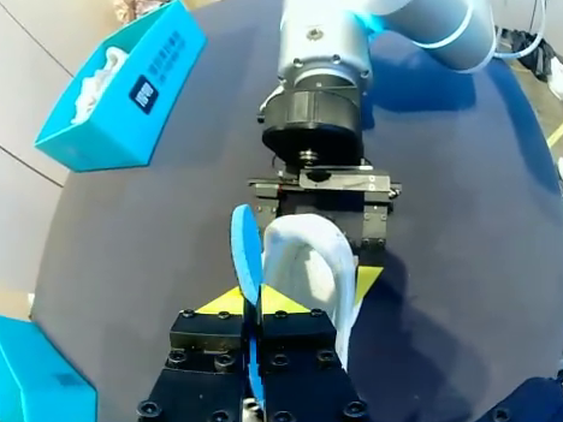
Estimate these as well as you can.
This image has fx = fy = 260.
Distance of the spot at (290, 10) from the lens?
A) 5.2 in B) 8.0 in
B
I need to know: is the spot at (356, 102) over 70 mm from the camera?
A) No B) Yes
B
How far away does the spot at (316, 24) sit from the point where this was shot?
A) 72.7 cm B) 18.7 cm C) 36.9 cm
B
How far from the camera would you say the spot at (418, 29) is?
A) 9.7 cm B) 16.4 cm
B
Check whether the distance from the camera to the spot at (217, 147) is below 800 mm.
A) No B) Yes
B
